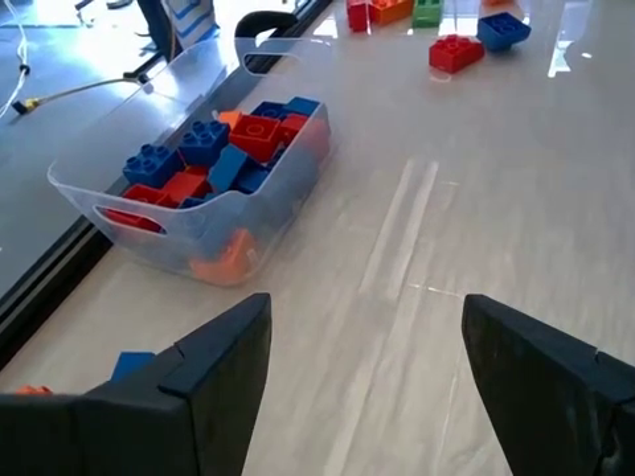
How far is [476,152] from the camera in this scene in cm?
33.9

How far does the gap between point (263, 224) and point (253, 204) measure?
25 mm

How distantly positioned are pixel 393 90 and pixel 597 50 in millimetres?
195

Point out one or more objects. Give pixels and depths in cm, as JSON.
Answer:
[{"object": "heaped tray", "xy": [207, 185], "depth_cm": 31.2}]

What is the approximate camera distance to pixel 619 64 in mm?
386

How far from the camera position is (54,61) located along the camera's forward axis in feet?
9.70

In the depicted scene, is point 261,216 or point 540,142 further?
point 540,142

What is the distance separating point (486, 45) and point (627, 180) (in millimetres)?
220

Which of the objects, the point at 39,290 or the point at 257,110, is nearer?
the point at 39,290

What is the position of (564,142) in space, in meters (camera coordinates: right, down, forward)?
(0.190, -0.074, 0.329)

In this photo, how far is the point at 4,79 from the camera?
284.6 cm

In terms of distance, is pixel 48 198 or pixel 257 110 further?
pixel 48 198

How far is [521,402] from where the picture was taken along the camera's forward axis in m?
0.08

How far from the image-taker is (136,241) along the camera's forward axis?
0.29 m

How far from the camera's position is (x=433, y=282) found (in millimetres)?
265

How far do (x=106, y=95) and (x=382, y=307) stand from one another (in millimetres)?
2688

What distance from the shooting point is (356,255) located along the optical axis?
290 millimetres

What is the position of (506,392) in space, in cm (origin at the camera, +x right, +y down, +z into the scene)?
(3.7, 3.0, 8.4)
